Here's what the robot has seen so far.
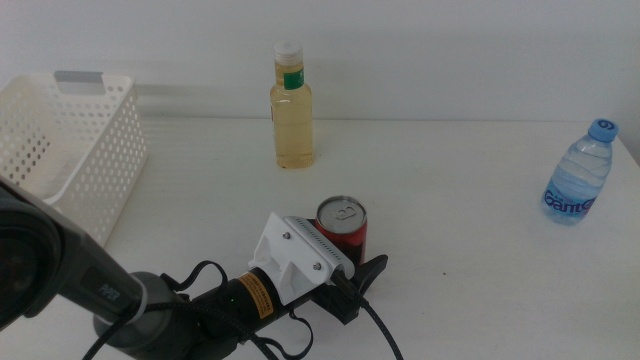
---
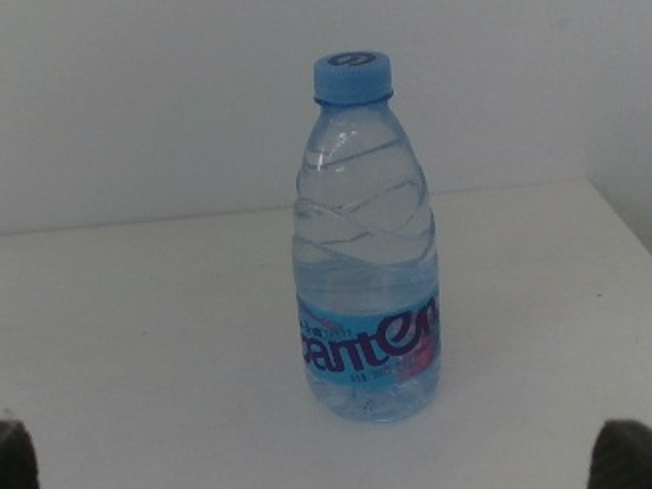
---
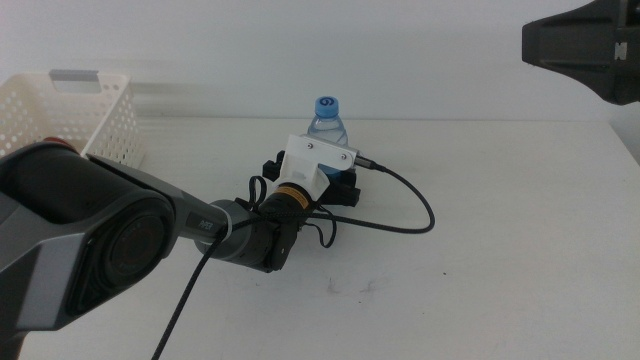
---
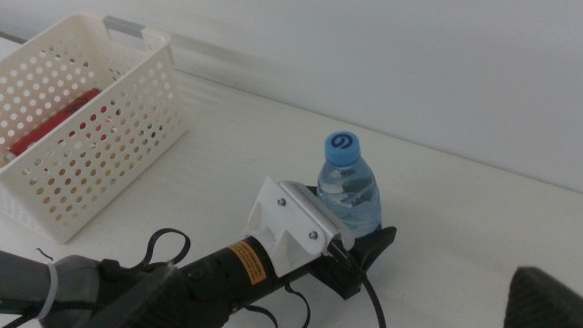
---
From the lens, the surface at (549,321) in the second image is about 488 mm away.
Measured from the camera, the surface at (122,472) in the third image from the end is 395 mm away.
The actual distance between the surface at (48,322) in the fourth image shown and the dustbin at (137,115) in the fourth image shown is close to 321 mm.
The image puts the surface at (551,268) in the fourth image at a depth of 543 mm.
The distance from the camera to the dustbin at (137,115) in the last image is 649 mm.
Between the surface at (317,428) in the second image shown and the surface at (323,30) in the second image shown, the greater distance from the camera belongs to the surface at (323,30) in the second image shown.
